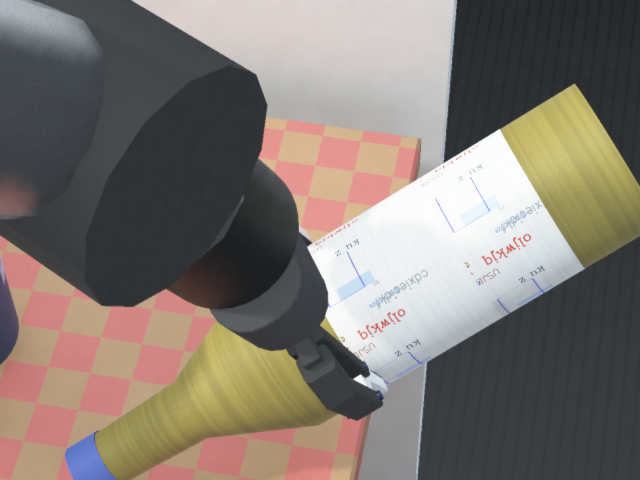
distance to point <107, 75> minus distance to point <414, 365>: -27.6 centimetres
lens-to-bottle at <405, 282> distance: 73.6 centimetres
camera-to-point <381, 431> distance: 131.1 centimetres
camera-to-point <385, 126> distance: 100.5 centimetres
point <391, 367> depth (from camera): 75.5 centimetres
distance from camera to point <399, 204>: 75.2 centimetres
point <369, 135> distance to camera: 95.9 centimetres
